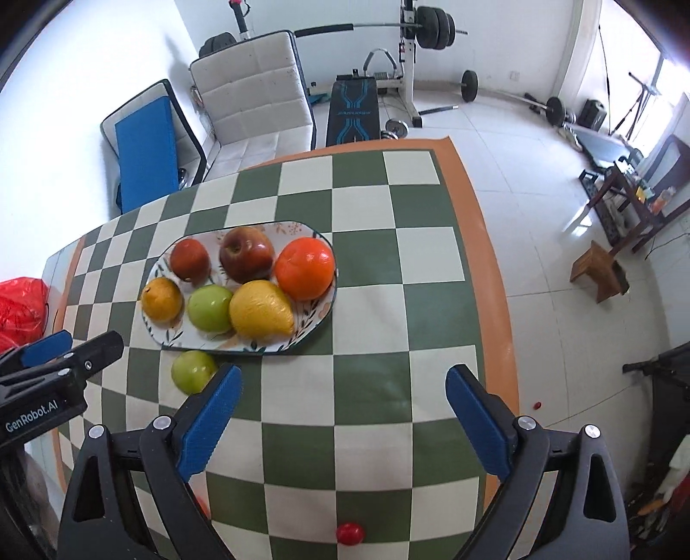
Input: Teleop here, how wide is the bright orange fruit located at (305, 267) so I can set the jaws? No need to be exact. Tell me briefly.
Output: Around 58 millimetres, I'd say.
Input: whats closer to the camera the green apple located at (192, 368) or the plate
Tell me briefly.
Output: Looks like the green apple.
